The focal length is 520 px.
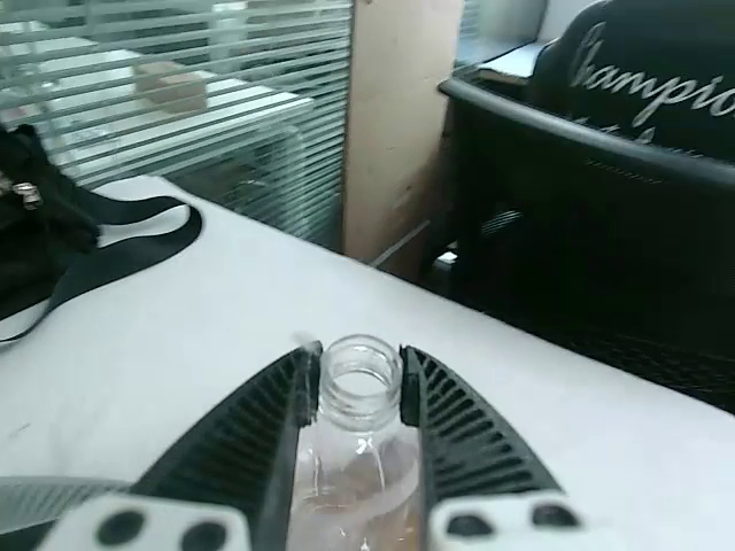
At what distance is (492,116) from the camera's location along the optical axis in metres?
0.56

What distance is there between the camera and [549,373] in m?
0.47

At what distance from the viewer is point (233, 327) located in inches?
19.55

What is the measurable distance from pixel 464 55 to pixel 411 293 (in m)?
1.32

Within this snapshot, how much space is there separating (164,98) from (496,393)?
2.481 ft

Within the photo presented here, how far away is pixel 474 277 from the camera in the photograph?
766 millimetres

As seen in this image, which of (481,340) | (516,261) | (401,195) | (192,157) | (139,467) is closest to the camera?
(139,467)

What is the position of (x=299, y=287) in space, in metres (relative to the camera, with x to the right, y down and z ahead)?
(-0.085, 0.012, 0.558)

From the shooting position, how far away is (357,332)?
0.50m

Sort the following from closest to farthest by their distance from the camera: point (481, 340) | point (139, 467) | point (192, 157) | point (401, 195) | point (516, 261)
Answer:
1. point (139, 467)
2. point (481, 340)
3. point (516, 261)
4. point (192, 157)
5. point (401, 195)

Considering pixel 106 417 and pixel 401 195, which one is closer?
pixel 106 417

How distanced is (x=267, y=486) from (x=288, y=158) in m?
1.19

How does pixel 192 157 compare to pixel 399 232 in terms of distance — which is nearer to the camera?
pixel 192 157

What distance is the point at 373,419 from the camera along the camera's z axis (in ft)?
0.45

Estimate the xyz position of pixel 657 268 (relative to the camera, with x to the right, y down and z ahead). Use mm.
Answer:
(311, -9, 580)

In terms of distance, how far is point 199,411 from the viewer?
1.351 ft

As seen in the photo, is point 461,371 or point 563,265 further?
point 563,265

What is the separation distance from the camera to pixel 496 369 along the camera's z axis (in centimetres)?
47.5

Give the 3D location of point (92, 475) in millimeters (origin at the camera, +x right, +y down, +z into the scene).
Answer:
(-197, 138, 358)

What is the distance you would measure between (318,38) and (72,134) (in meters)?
0.55

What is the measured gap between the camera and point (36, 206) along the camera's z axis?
1.675ft

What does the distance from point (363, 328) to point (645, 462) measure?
26.2cm

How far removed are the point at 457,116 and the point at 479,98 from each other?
0.05m
